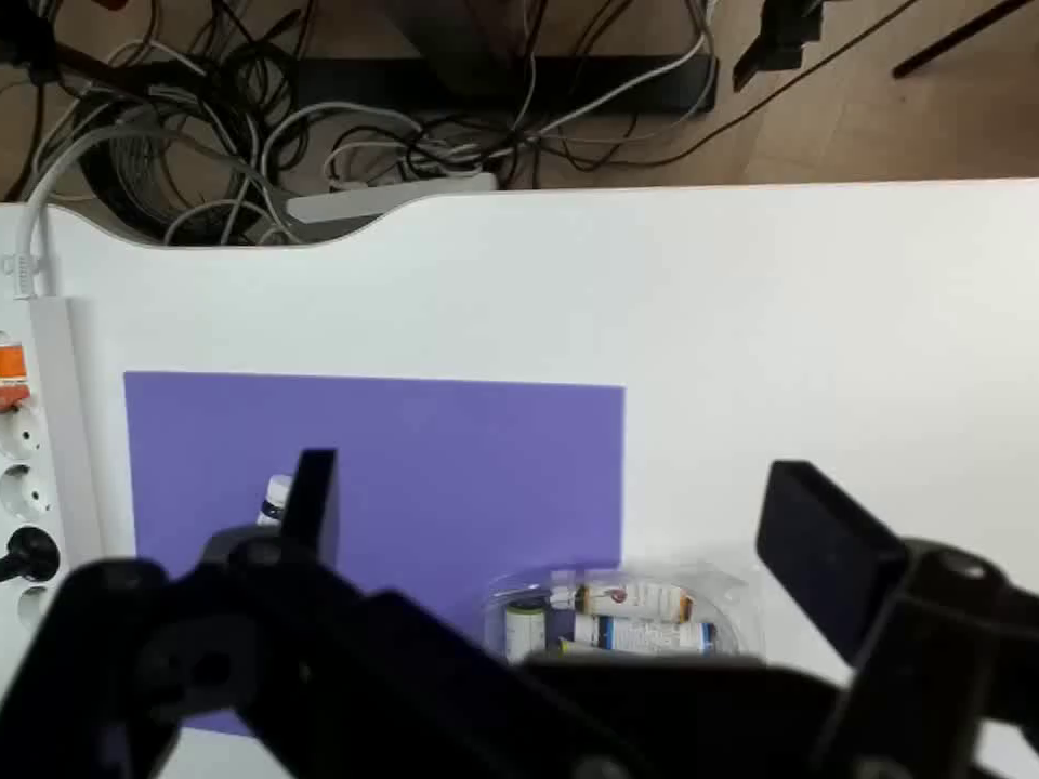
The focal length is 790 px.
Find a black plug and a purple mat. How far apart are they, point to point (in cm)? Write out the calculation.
Black plug: at (34, 555), depth ≈ 53.2 cm
Purple mat: at (469, 456), depth ≈ 49.5 cm
Offset in the image plane ≈ 29.7 cm
Depth offset = 53.2 − 49.5 = 3.7 cm
Total distance = √(offset in the image plane² + depth offset²) = √(29.7² + 3.7²) = 29.9 cm
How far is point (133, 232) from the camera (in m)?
1.347
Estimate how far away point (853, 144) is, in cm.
109.8
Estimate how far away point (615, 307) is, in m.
0.461
